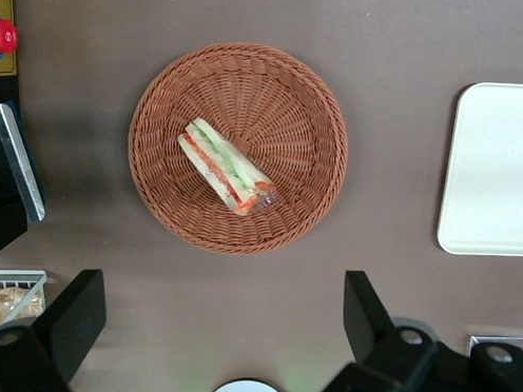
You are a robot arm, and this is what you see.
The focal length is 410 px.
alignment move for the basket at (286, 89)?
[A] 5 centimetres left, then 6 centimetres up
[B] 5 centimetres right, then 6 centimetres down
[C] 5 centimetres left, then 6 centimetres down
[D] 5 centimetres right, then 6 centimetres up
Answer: D
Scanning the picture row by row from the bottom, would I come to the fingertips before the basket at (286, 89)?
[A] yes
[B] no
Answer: A
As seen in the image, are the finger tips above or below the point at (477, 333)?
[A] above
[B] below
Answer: A
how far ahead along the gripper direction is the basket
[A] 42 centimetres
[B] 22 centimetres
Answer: A
